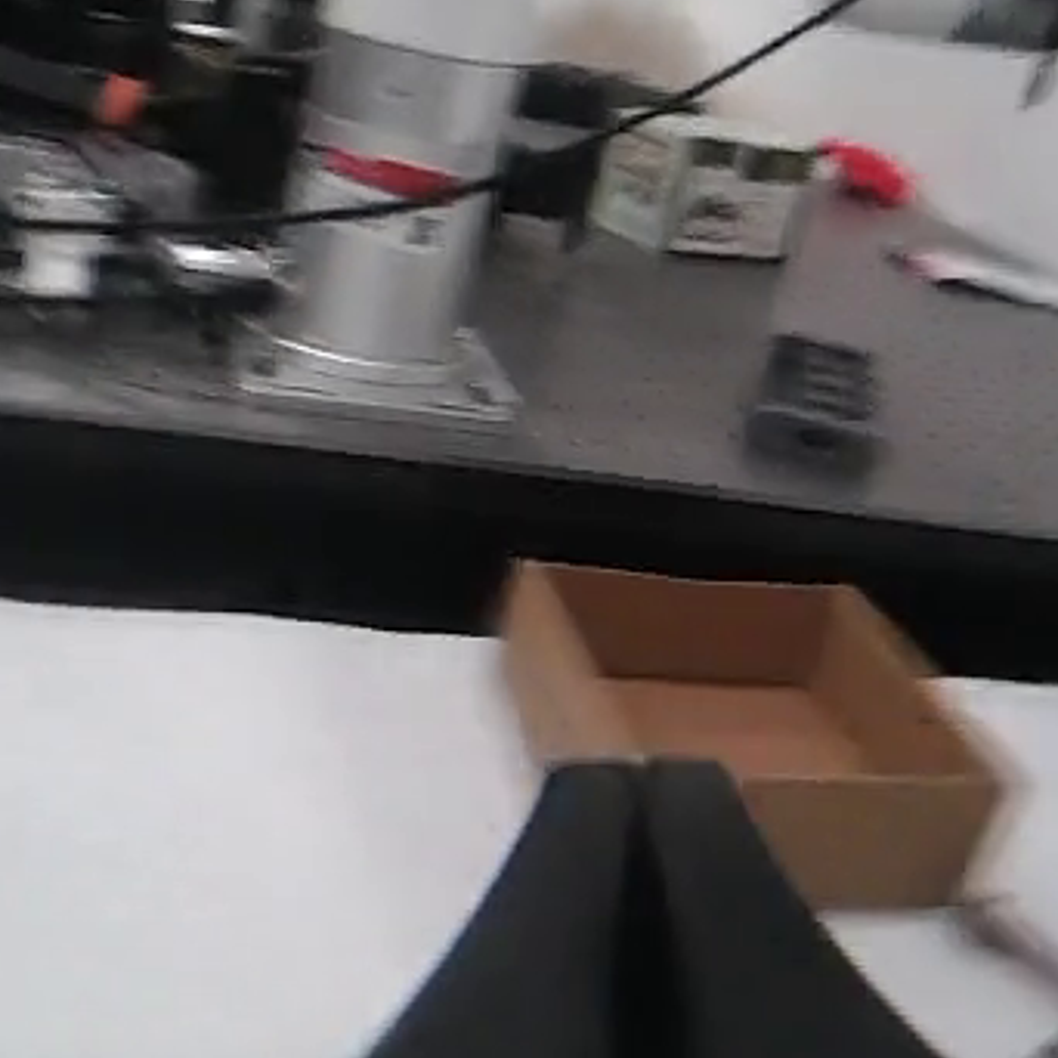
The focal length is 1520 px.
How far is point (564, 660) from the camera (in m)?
0.534
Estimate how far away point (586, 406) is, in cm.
78.6
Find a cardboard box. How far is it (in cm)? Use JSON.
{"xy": [877, 790], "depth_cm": 47.6}
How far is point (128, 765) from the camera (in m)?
0.520
